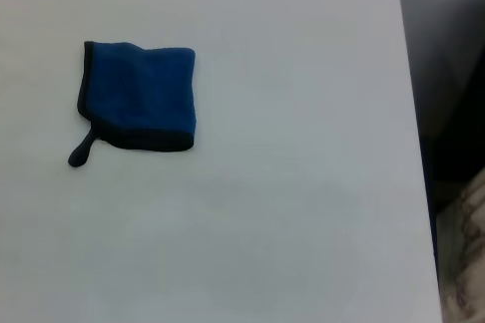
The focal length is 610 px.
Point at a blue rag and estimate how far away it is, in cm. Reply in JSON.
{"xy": [141, 96], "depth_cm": 57.9}
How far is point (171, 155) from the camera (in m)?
0.56
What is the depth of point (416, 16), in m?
0.87
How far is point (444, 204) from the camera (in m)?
0.84
